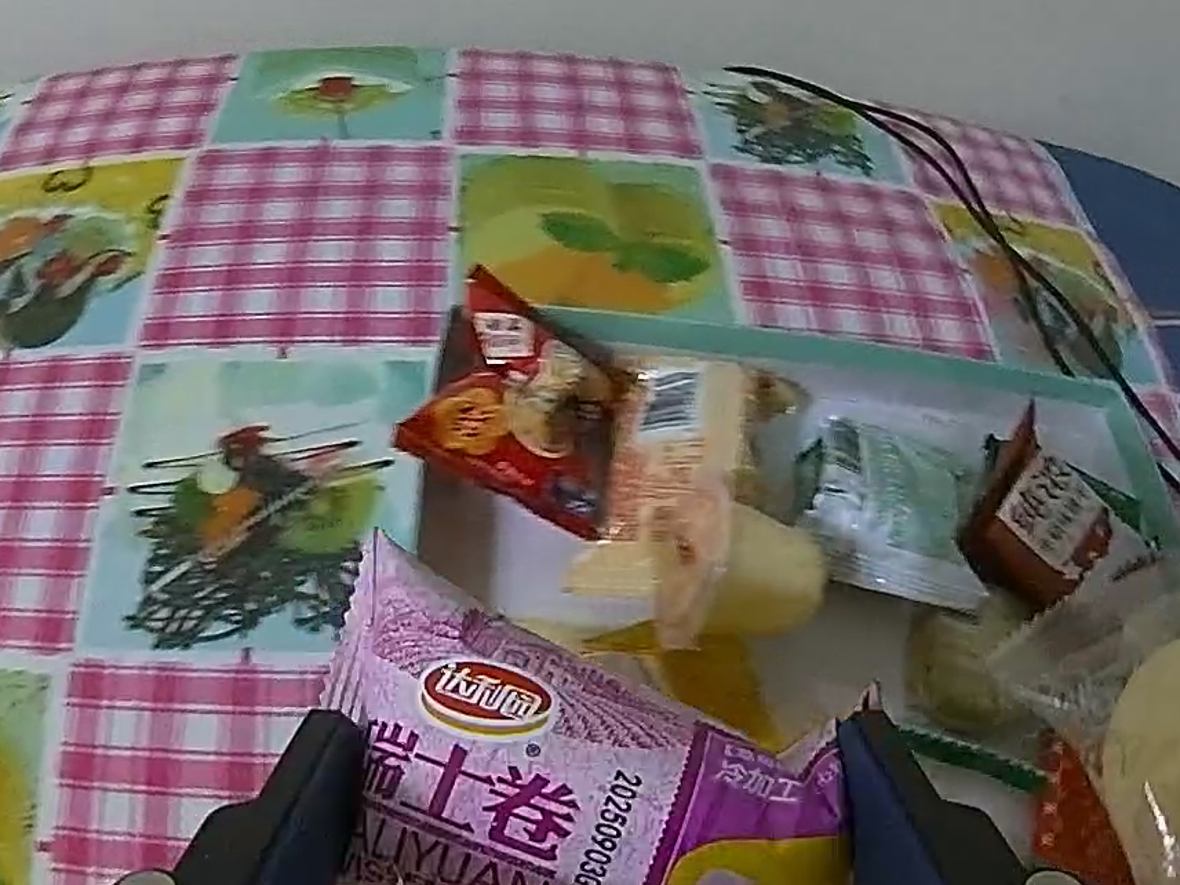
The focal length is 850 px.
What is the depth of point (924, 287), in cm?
37.0
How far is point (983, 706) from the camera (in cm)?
24.6
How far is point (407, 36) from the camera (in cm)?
41.5
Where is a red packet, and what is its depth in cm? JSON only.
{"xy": [521, 414], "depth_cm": 24.4}
